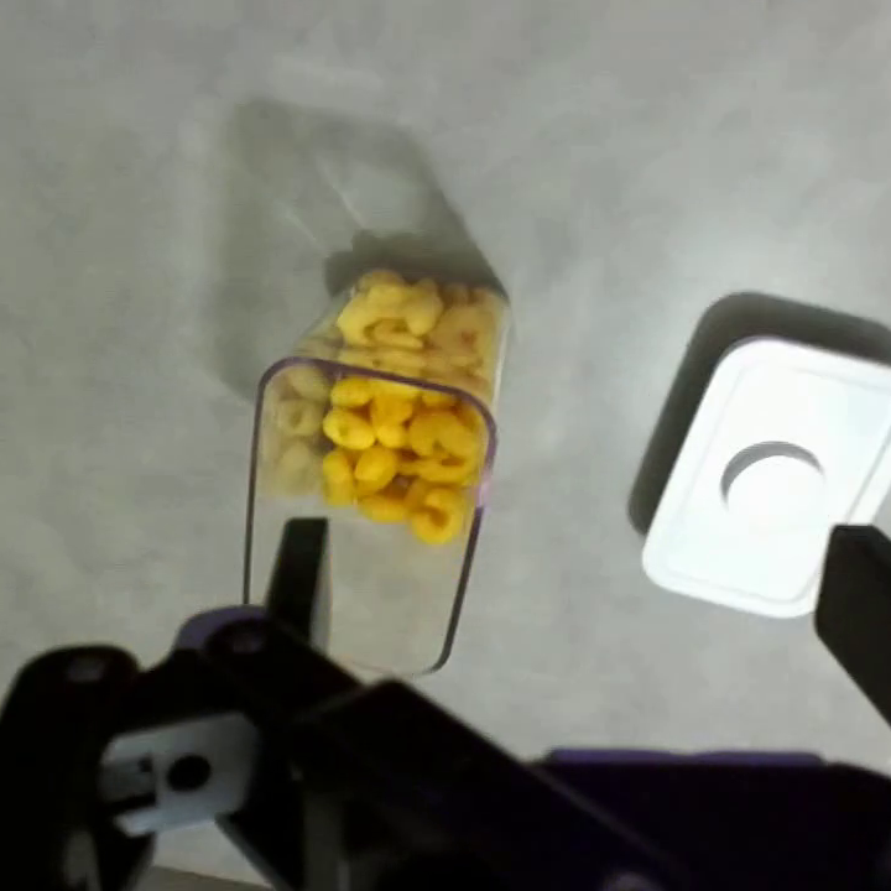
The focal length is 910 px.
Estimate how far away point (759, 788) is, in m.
0.092
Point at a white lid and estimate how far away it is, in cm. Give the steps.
Position in the image: (811, 412)
Edge pixels: (686, 438), (872, 517)
Apparent span = sqrt((872 - 686)^2 + (517 - 438)^2) = 202 px
Physical span ≈ 10.8 cm
Distance = focal length * physical span / apparent span = 910 * 10.8 / 202 = 48.7 cm
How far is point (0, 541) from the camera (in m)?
0.661
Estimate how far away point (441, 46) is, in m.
0.444
